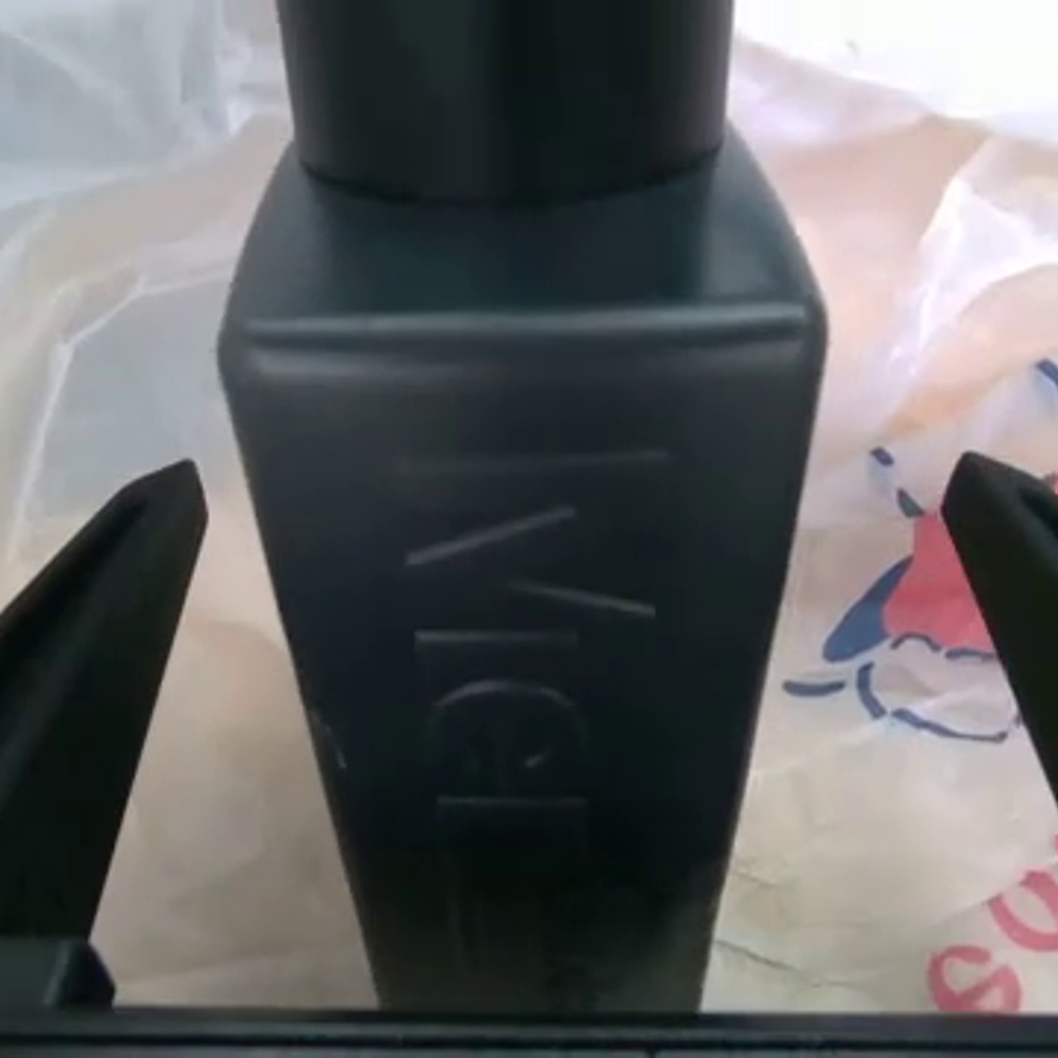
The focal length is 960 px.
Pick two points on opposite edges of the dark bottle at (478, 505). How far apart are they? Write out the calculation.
True span ≈ 3.5 cm
Edge pixels: (257, 505), (794, 505)
Span in pixels = 794 − 257 = 537 px
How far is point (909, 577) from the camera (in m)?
0.156
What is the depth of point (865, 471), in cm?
16.5
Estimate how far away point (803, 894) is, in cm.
12.1
